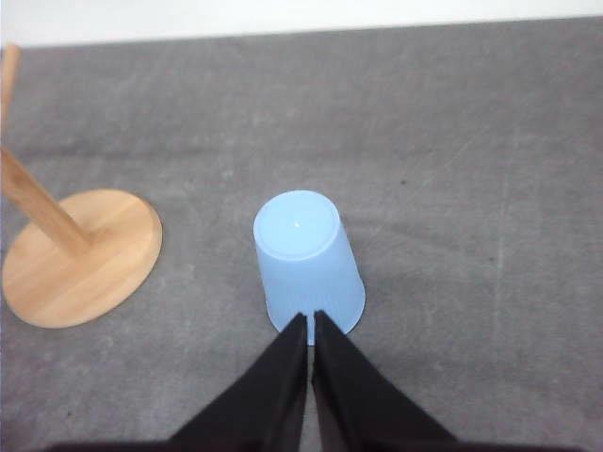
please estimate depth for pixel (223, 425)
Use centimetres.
~7 centimetres
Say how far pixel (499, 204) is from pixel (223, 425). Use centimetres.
~38 centimetres
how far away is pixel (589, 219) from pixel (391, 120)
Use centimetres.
~22 centimetres
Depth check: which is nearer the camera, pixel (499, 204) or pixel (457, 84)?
pixel (499, 204)
